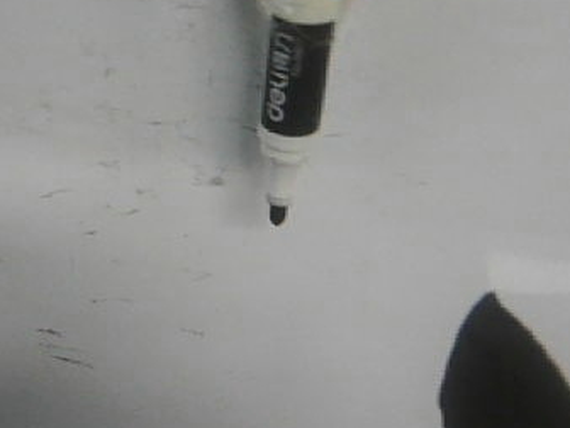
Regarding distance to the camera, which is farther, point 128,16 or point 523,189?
point 523,189

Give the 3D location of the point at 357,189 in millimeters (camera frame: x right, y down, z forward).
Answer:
(20, -7, 234)

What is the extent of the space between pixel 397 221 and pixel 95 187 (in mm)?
86

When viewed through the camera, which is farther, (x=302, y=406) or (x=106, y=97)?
(x=302, y=406)

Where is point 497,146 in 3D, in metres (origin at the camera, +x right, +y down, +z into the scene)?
(0.055, -0.018, 0.227)

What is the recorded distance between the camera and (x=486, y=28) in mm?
208

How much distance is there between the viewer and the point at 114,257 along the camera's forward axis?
0.248 meters

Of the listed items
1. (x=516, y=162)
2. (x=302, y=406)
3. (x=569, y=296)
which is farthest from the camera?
(x=302, y=406)

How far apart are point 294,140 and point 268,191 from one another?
2.1 centimetres

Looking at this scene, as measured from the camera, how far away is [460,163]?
22.9 cm

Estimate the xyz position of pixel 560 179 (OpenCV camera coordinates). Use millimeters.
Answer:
(72, -9, 232)

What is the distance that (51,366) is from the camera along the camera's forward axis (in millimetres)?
273

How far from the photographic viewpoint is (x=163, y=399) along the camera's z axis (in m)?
0.281

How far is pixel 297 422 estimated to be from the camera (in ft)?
0.935

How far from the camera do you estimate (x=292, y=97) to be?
0.623 ft

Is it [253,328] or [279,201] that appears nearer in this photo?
[279,201]

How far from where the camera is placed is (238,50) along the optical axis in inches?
8.31

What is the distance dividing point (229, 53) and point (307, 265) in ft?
0.231

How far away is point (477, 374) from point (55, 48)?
14.8 cm

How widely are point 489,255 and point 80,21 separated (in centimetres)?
13.1

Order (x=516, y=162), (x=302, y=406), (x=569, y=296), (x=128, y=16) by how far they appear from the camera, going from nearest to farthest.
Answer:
1. (x=128, y=16)
2. (x=516, y=162)
3. (x=569, y=296)
4. (x=302, y=406)

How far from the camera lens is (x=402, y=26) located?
0.208 metres

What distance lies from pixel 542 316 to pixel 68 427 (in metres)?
0.161
